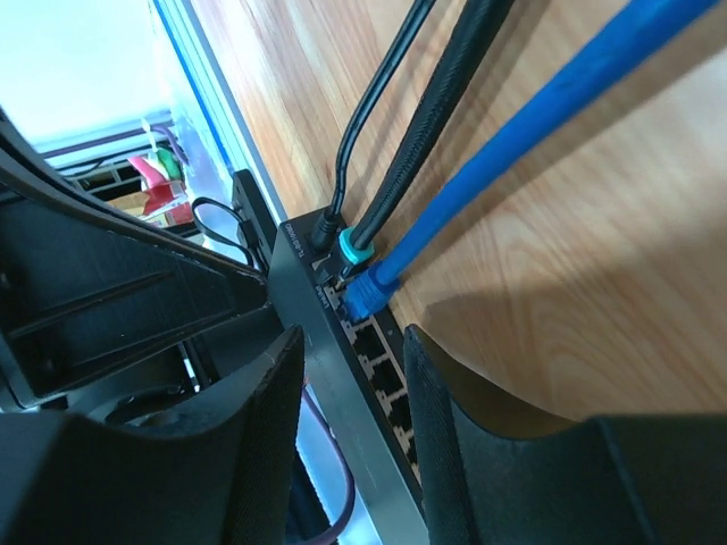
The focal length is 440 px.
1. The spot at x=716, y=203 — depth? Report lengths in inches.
That's 2.3in.
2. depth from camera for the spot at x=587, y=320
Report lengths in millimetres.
Approximately 86mm.
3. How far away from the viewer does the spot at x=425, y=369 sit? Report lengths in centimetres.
It's roughly 10.0cm from the lens.
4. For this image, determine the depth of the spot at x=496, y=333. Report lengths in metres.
0.115m or so.
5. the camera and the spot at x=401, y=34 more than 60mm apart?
Yes.
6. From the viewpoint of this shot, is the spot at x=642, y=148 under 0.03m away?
No.
